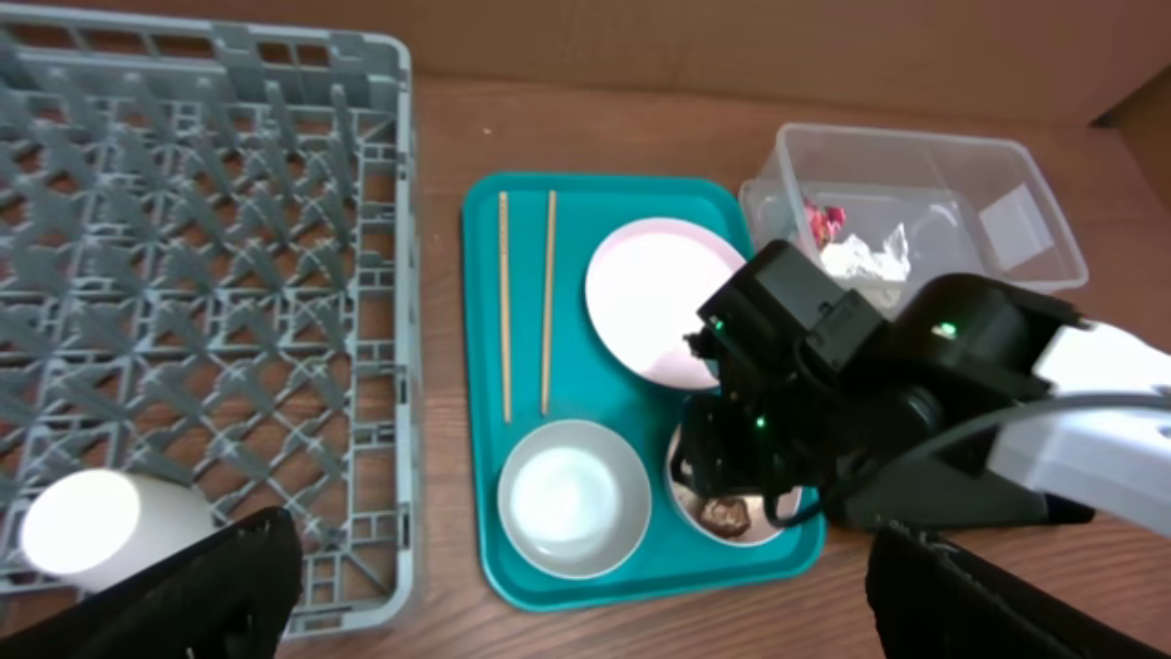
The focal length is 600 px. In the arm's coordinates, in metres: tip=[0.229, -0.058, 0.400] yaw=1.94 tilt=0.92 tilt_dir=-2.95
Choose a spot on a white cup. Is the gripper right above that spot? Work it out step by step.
White cup: pixel (112, 520)
Spot straight below the gripper: (463, 594)
Offset right in the image ≈ -0.201 m
Offset up in the image ≈ 0.032 m
Image right, in the arm's axes = (cos(yaw), sin(yaw)) = (cos(1.94), sin(1.94)) = (-0.361, 0.933)
Image up, in the arm's axes = (-sin(yaw), cos(yaw)) = (-0.933, -0.361)
Move = offset right × image right + offset up × image up = -0.201 × (-0.361, 0.933) + 0.032 × (-0.933, -0.361) = (0.043, -0.199) m
Target = tip + move = (0.229, -0.058) + (0.043, -0.199) = (0.272, -0.257) m
Distance to move = √(0.043² + (-0.199)²) = 0.204 m
Lined up (within 0.02 m)? 0.204 ≥ 0.02, so no
